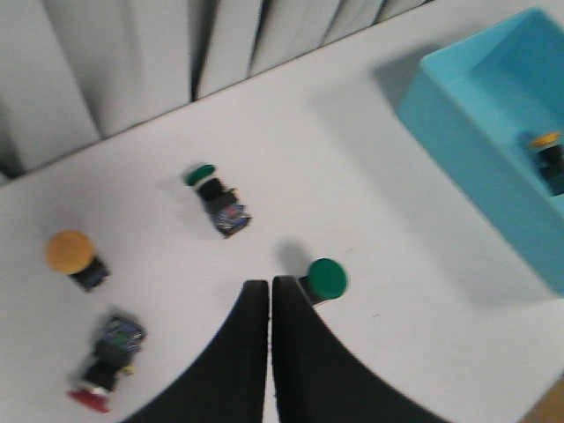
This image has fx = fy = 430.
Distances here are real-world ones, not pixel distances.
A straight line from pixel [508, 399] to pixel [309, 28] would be 18.9in long.
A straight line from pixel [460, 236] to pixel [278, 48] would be 12.8in long.
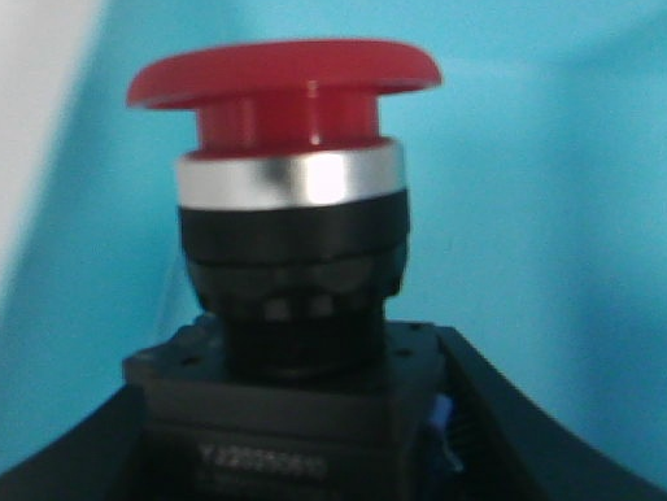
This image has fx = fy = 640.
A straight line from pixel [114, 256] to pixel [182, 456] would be 5.5in long.
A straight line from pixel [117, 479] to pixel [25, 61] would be 11.3in long.
